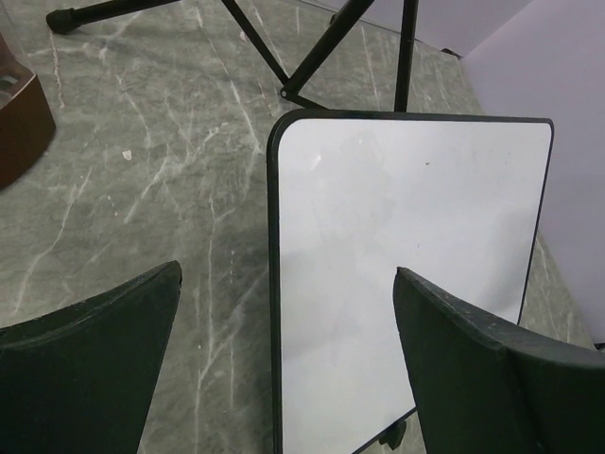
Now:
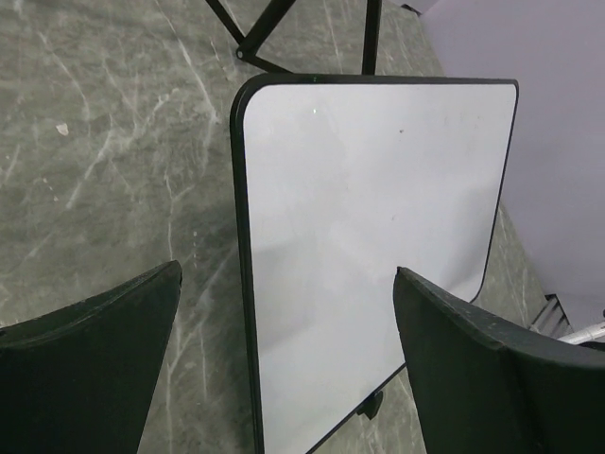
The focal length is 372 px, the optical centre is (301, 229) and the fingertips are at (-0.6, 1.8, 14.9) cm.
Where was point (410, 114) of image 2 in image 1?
[438, 149]
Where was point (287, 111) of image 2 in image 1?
[319, 142]
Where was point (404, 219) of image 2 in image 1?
[431, 247]
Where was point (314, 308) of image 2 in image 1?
[338, 326]
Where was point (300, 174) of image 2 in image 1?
[329, 198]
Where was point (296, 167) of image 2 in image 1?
[325, 192]
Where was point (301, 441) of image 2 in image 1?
out of view
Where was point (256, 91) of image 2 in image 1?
[291, 123]
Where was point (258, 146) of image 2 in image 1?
[291, 171]
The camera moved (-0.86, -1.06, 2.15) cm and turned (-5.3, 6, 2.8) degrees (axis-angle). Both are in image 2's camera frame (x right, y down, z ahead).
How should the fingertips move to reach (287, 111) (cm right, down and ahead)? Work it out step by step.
In image 1: (319, 142)
Lens distortion: small, but the parallax is too slight for a reliable depth
Estimated depth ≈ 20.1 cm
Right of the camera = (x − centre x) × depth / focal length = (287 − 301) × 20.1 / 372 = -0.8 cm
Down from the camera = (y − centre y) × depth / focal length = (111 − 229) × 20.1 / 372 = -6.4 cm
From the fingertips = (right, down, depth) − fingertips = (-0.8, -6.4, 20.1) − (-0.6, 1.8, 14.9) = (-0.2, -8.2, 5.2) cm
Would the fingertips close on that exact spot? no
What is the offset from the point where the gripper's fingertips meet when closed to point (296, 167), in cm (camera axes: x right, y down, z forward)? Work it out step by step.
In image 1: (325, 192)
Lens distortion: small
With the camera's turn undone = (325, 192) rotated by (5.3, -6, -2.8) degrees = (283, 157)
Disparity in x = 283 − 296 = -13 px
Pixels from centre = 283 − 301 = -18 px
Depth = (focal length × move right − pixels from centre × move ahead) / disparity = (372 × (-0.86) − (-18) × 2.15) / (-13) = (-319.92 − (-38.7)) / (-13) = -281.22 / (-13) = 21.6 cm
Right of the camera = (x − centre x) × depth / focal length = (296 − 301) × 21.6 / 372 = -0.3 cm
Down from the camera = (y − centre y) × depth / focal length = (167 − 229) × 21.6 / 372 = -3.6 cm
From the fingertips = (right, down, depth) − fingertips = (-0.3, -3.6, 21.6) − (-0.6, 1.8, 14.9) = (0.3, -5.4, 6.7) cm
Would the fingertips close on that exact spot? no
